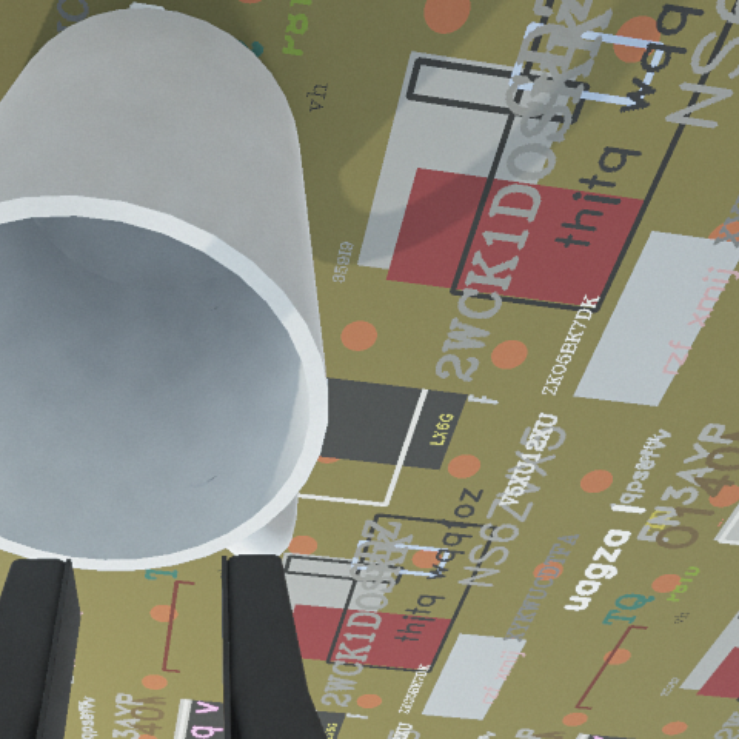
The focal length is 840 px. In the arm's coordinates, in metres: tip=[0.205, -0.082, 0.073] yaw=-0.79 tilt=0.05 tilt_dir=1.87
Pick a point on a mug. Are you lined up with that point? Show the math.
Mug: pixel (108, 325)
Spot straight below the gripper: (194, 225)
Offset right in the picture: about -0.021 m
Offset up in the picture: about -0.018 m
Picture right, in the arm's axes = (cos(yaw), sin(yaw)) = (cos(-0.79), sin(-0.79)) = (0.704, -0.710)
Picture up, in the arm's axes = (-sin(yaw), cos(yaw)) = (0.710, 0.704)
Move = offset right * picture right + offset up * picture up = -0.021 * (0.704, -0.710) + (-0.018) * (0.710, 0.704) = (-0.028, 0.002) m
Target = tip + move = (0.205, -0.082) + (-0.028, 0.002) = (0.177, -0.080) m
Length of the move = sqrt((-0.028)^2 + 0.002^2) = 0.028 m
Lined up (within 0.02 m)? 0.028 >= 0.02, so no
